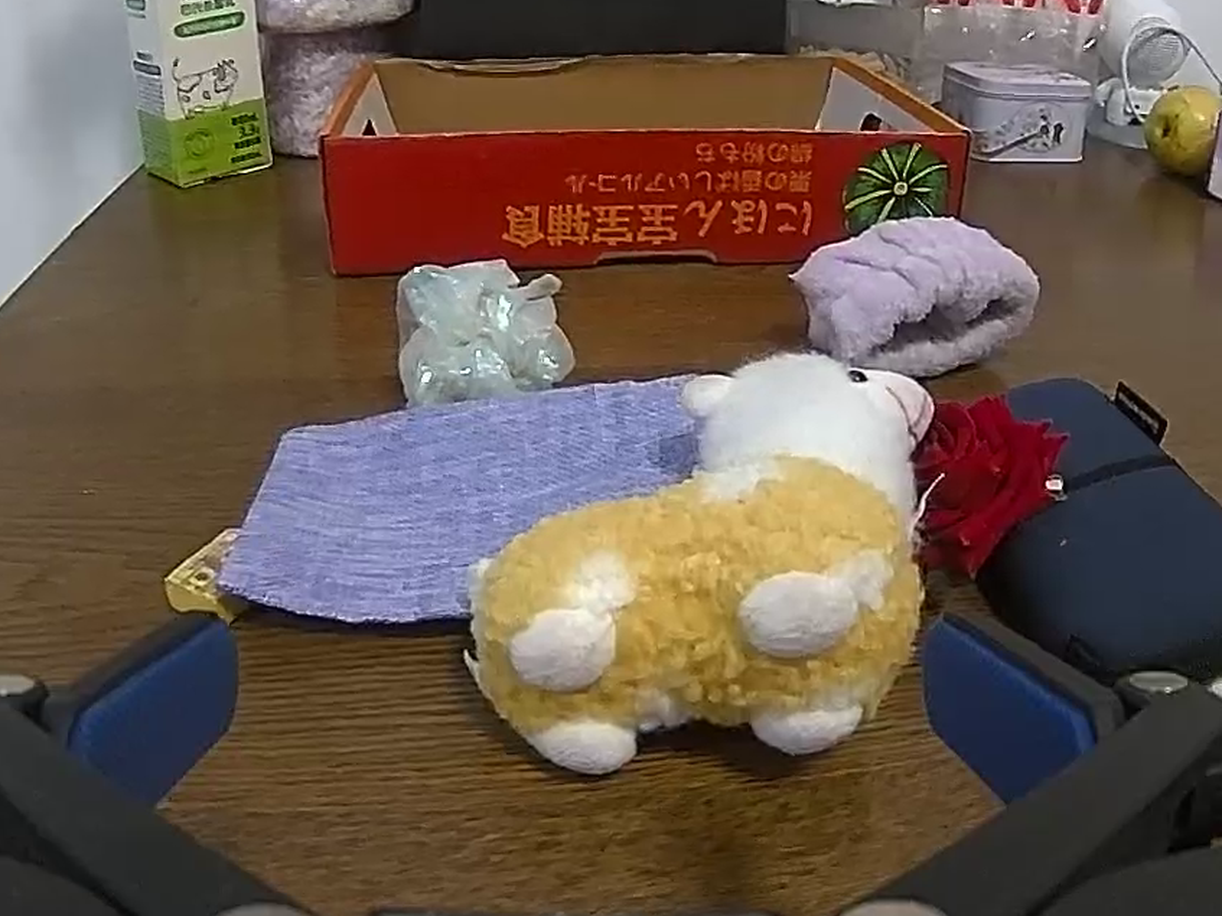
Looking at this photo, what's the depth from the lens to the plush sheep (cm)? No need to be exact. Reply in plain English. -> The plush sheep sits about 21 centimeters away.
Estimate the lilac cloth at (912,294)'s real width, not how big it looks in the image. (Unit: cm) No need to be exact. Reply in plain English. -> Maybe 6 centimeters.
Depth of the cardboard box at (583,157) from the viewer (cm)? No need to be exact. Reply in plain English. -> About 51 centimeters.
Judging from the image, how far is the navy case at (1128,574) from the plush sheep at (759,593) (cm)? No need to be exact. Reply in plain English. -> I get 12 centimeters.
